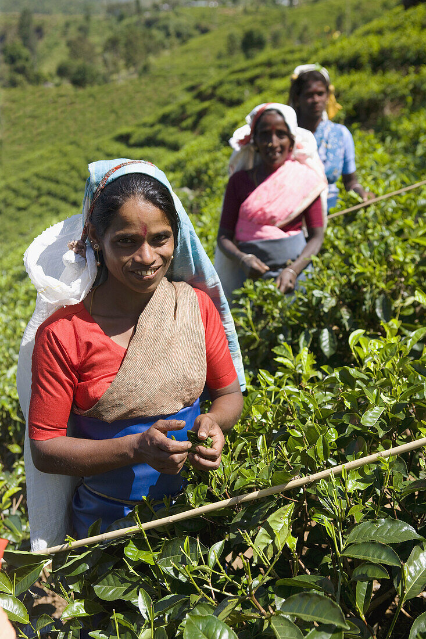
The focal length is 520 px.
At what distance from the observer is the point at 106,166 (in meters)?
1.41

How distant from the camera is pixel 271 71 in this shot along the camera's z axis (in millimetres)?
19672

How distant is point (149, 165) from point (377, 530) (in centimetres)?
107

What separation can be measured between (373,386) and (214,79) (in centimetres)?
2988

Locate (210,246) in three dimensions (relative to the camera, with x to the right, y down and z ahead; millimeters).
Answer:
(-21, -521, 3701)

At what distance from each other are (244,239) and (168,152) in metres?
25.9

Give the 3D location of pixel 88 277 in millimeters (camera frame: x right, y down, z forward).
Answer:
(-344, -115, 1431)

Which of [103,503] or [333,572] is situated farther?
[103,503]

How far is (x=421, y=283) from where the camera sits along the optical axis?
2375 mm

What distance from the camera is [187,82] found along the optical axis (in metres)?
46.4

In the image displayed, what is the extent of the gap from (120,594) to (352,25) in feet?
148

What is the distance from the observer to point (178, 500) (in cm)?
141

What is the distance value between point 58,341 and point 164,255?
1.20ft

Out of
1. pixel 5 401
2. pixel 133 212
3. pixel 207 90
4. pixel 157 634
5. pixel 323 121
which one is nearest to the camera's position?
pixel 157 634

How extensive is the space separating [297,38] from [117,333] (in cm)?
5227

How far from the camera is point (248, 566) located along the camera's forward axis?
1.03 metres

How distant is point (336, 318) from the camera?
231cm

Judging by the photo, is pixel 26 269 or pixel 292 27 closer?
pixel 26 269

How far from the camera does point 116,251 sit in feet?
4.55

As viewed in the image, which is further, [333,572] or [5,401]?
[5,401]

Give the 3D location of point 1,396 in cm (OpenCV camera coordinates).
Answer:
(-115, 42, 281)

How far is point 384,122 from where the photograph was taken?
282 inches

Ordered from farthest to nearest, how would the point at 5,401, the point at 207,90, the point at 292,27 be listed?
the point at 292,27, the point at 207,90, the point at 5,401
